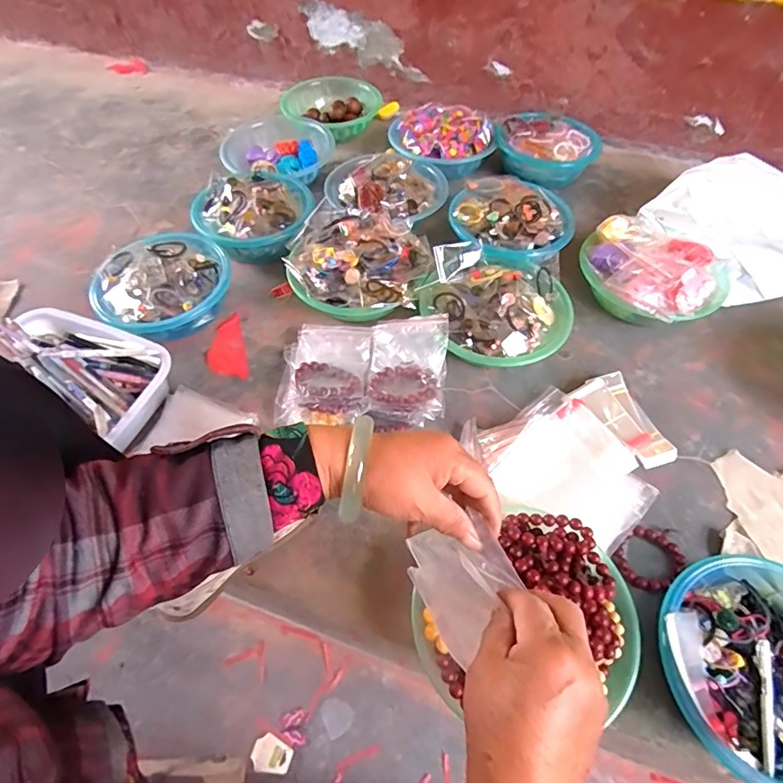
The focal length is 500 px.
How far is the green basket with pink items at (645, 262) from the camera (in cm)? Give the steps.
Edges: (580, 248), (721, 306)
Physical span ~ 26.3 cm
Span in pixels = sqrt((721 - 580)**2 + (306 - 248)**2) = 152 px
Depth = focal length * physical span / span in pixels = 500 * 26.3 / 152 = 86.5 cm
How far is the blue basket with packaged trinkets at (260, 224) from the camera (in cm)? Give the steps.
Edges: (190, 206), (315, 206)
Physical span ~ 24.2 cm
Span in pixels = 315 - 190 = 125 px
Depth = focal length * physical span / span in pixels = 500 * 24.2 / 125 = 96.8 cm
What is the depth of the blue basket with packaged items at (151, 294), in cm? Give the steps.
Edges: (89, 287), (229, 287)
Physical span ~ 24.2 cm
Span in pixels = 229 - 89 = 140 px
Depth = focal length * physical span / span in pixels = 500 * 24.2 / 140 = 86.4 cm
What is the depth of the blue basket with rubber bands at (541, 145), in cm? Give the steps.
Edges: (498, 149), (601, 149)
Physical span ~ 22.8 cm
Span in pixels = 601 - 498 = 103 px
Depth = focal length * physical span / span in pixels = 500 * 22.8 / 103 = 110.7 cm
